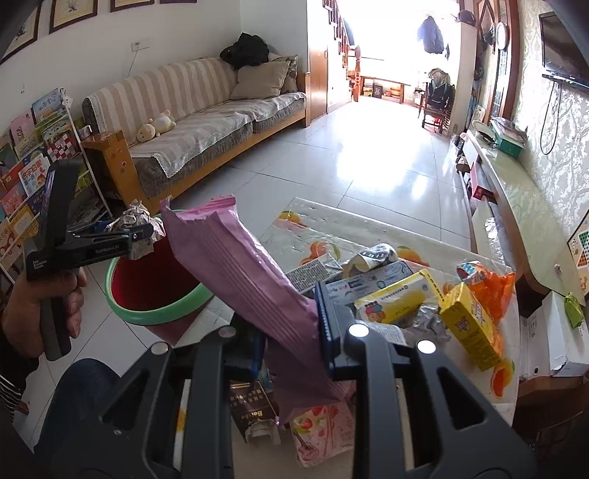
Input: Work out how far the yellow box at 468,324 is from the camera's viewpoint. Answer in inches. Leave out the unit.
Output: 7.8
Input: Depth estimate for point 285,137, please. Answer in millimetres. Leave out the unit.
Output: 1932
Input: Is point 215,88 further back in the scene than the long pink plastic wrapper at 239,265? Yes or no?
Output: Yes.
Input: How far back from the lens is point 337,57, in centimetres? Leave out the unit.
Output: 227.2
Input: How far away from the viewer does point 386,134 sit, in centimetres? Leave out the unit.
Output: 206.9
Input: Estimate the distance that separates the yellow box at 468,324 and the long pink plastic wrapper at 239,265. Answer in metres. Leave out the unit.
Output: 0.280
